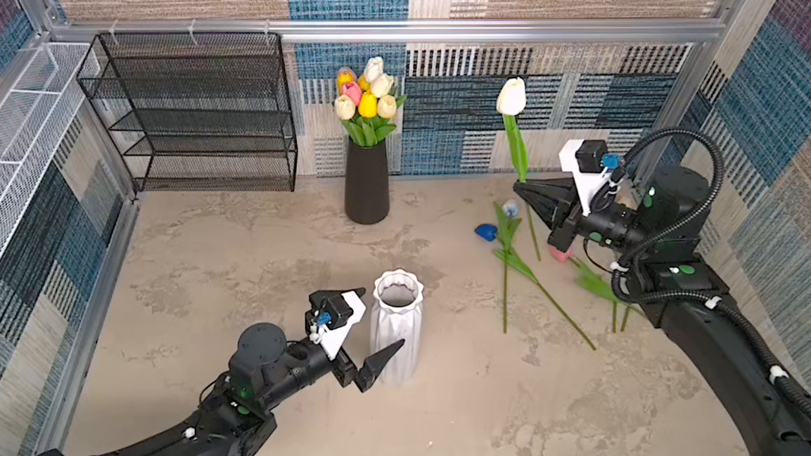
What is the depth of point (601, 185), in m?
0.65
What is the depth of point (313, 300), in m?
0.75
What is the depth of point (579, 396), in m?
0.91
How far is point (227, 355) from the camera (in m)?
0.61
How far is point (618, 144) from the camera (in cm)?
123.6
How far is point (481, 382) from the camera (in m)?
0.93
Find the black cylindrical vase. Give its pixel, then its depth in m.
(367, 170), 1.080 m
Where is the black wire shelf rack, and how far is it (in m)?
(235, 129), 1.172 m
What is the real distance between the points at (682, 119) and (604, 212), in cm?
63.4
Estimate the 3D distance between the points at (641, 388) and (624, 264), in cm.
41.5
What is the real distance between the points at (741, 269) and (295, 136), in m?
0.89
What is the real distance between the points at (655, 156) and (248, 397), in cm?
106.0
